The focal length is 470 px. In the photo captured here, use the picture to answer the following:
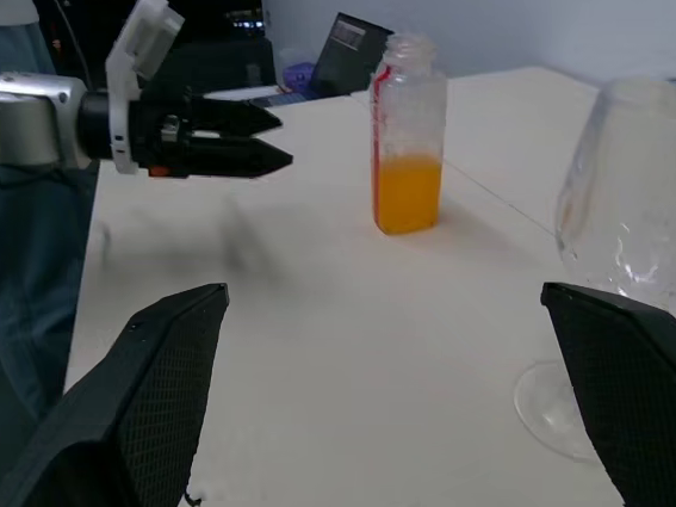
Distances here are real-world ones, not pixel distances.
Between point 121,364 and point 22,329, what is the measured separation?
3.096 ft

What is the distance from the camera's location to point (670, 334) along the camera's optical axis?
7.2 cm

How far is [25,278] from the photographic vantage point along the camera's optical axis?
818mm

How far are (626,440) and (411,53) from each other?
0.287 m

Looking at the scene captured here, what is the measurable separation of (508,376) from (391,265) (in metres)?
0.130

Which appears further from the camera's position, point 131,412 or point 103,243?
point 103,243

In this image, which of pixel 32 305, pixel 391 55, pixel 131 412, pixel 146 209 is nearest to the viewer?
pixel 131 412

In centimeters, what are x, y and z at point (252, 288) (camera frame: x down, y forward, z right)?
(2.6, 35.5, -6.5)

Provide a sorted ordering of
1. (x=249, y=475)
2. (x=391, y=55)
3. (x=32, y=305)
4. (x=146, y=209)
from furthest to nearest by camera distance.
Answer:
(x=32, y=305) → (x=146, y=209) → (x=391, y=55) → (x=249, y=475)

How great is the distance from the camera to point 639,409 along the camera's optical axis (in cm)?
7.1

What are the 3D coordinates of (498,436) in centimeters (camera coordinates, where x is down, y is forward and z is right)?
(9.5, 24.3, 8.3)

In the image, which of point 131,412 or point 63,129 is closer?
point 131,412

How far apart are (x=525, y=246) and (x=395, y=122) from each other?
149 millimetres

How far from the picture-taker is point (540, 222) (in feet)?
1.362

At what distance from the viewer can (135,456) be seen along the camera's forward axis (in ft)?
0.198

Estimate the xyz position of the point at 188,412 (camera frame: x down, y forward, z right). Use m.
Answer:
(0.026, 0.078, -0.025)

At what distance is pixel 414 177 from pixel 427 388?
0.569 feet

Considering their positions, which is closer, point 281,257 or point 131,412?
point 131,412

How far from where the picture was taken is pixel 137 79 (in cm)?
30.8

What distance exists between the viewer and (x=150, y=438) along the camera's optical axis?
0.064 m

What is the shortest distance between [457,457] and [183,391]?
7.69 inches

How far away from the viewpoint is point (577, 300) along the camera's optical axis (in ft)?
0.296

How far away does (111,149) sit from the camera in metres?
0.322
